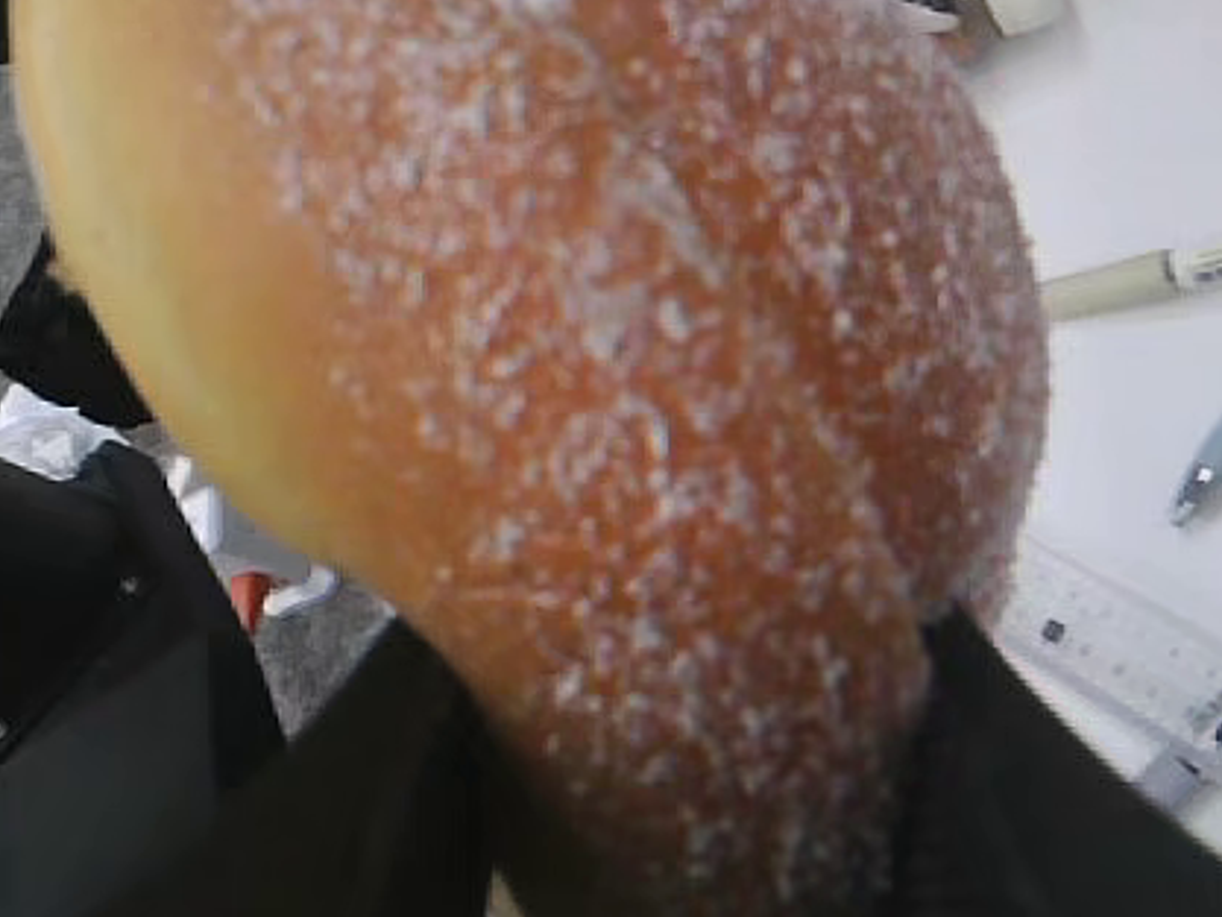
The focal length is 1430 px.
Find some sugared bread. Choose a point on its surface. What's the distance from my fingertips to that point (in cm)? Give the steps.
Where the fingertips would meet: pixel (669, 613), depth ≈ 12.1 cm
Sugared bread: pixel (561, 276), depth ≈ 8.4 cm
Ahead = object depth - fingertip depth = 8.4 - 12.1 = -3.7 cm
Right of the fingertips ≈ -0.6 cm
Down from the fingertips ≈ -2.8 cm
Total distance = √(ahead² + right² + down²) = √((-3.7)² + (-0.6)² + (-2.8)²) = 4.7 cm
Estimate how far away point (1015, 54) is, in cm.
46.3
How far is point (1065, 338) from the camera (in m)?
0.413
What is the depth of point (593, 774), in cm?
8.8
